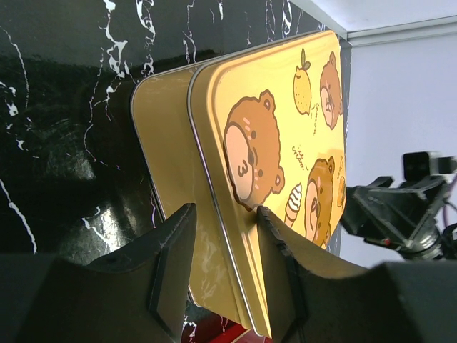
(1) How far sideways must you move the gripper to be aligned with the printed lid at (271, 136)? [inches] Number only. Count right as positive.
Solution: +1.0
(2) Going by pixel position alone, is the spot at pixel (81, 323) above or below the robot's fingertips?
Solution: below
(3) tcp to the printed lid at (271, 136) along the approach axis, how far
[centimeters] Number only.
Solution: 3.6
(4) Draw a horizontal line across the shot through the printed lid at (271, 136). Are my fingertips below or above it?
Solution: below
